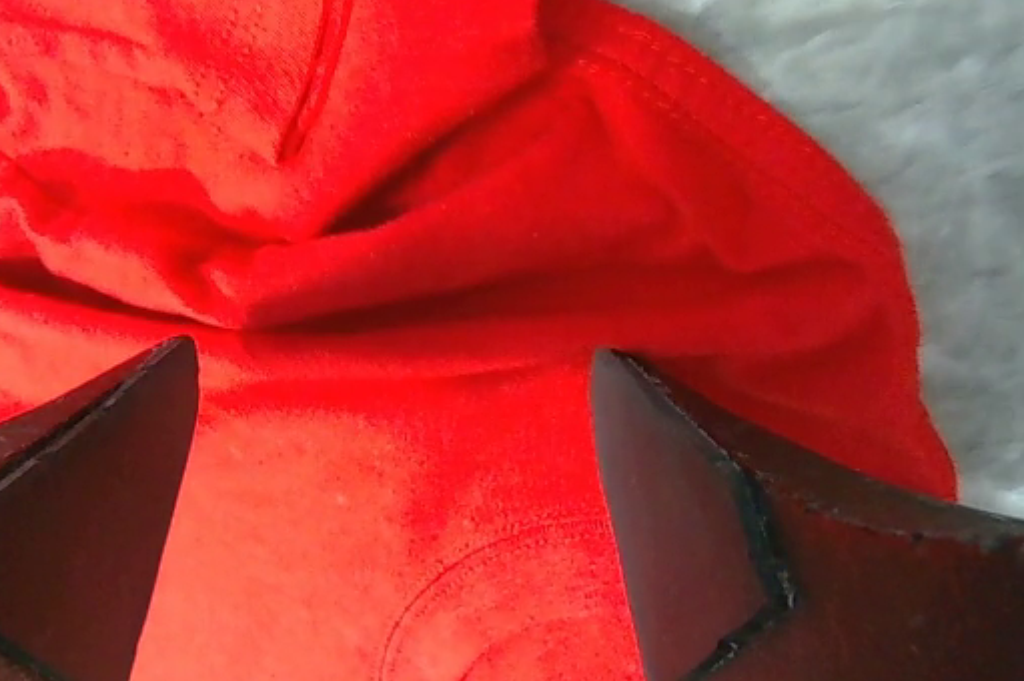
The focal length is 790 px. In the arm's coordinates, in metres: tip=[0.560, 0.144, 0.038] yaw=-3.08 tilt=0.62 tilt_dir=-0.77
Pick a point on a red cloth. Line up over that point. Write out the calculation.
Red cloth: pixel (245, 85)
Where the gripper would land: (396, 348)
Offset right in the image ≈ -0.027 m
Offset up in the image ≈ 0.049 m
Image right, in the arm's axes = (cos(yaw), sin(yaw)) = (cos(-3.08), sin(-3.08)) = (-0.998, -0.062)
Image up, in the arm's axes = (-sin(yaw), cos(yaw)) = (0.062, -0.998)
Move = offset right × image right + offset up × image up = -0.027 × (-0.998, -0.062) + 0.049 × (0.062, -0.998) = (0.030, -0.047) m
Target = tip + move = (0.560, 0.144) + (0.030, -0.047) = (0.590, 0.097) m
Length of the move = √(0.030² + (-0.047)²) = 0.056 m
Lined up before the move (within 0.02 m)? 0.056 ≥ 0.02, so no
